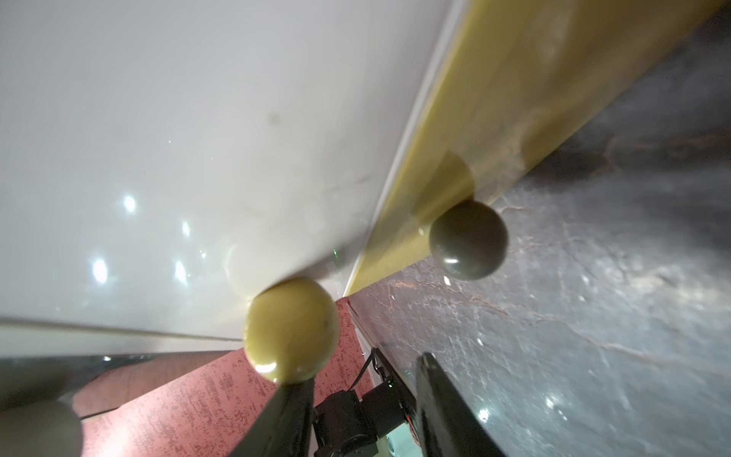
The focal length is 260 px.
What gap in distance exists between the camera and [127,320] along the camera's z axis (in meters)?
0.062

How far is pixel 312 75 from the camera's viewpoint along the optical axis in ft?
0.109

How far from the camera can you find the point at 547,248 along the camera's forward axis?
109mm

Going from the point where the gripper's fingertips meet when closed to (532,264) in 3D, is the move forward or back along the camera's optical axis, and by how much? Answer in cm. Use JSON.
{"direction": "forward", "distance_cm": 2.3}

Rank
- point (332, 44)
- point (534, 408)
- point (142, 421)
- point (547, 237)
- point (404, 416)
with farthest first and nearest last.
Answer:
point (142, 421) → point (404, 416) → point (534, 408) → point (547, 237) → point (332, 44)

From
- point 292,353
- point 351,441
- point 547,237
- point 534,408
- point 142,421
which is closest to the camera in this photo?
point 292,353

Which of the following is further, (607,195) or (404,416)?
(404,416)

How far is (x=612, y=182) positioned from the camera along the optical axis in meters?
0.081

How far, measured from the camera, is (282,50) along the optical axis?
1.21 inches

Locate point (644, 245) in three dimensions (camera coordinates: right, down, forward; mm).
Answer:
(88, 6, 79)

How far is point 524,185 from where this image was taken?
0.108 m

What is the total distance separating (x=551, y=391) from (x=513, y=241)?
0.079 m

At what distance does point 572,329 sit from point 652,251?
0.159 feet

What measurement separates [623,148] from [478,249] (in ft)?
0.160

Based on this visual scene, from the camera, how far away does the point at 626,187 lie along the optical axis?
0.078 metres

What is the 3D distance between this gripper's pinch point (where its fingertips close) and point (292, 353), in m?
0.037

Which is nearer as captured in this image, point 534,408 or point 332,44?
point 332,44

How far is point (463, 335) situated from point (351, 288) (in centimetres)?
10.4

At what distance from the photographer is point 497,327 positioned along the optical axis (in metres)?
0.157

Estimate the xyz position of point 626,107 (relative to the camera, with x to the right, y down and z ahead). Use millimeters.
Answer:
(75, -31, 72)

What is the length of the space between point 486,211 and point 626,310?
0.189ft

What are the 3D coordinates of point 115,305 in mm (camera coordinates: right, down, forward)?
(-53, 16, 55)

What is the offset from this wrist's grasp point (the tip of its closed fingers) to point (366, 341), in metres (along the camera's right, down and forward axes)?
(0.013, 0.220, 0.536)

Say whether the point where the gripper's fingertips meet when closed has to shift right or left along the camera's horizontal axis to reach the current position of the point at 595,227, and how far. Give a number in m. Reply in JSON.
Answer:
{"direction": "right", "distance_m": 0.082}

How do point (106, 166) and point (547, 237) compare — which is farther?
point (547, 237)

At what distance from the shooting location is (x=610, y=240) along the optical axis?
0.087 meters

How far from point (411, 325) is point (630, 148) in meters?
0.259
